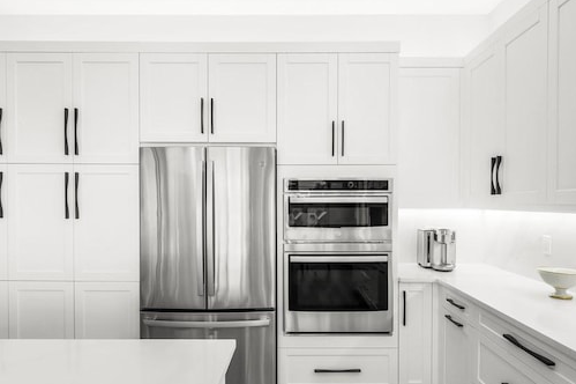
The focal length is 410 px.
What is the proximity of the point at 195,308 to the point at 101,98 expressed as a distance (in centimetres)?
146

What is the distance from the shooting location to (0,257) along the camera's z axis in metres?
2.63

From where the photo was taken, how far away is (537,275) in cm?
248

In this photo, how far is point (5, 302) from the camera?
2627mm

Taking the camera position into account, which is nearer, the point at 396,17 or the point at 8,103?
the point at 8,103

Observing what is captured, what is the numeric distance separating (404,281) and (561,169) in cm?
113

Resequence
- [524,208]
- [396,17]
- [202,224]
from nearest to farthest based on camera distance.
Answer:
[524,208]
[202,224]
[396,17]

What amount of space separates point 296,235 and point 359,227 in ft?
1.35

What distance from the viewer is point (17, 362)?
44.9 inches

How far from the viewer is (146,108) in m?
2.65

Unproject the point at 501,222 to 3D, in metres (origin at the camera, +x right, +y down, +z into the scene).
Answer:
(1.55, 0.22, 2.92)

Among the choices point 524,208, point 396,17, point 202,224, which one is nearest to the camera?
point 524,208

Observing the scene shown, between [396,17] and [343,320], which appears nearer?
[343,320]

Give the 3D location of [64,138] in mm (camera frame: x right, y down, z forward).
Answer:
(-1429, -339, 2640)

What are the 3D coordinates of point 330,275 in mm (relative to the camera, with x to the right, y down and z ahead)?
(276, 539, 2581)

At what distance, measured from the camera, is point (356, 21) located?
3.35 m

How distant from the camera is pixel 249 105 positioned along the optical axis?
104 inches

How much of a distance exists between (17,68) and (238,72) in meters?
1.40

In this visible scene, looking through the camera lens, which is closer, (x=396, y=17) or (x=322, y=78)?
(x=322, y=78)

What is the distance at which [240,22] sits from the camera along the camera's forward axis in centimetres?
337

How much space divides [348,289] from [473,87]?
161 cm

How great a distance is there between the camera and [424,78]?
2957 millimetres

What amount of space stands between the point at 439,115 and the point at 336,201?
41.6 inches
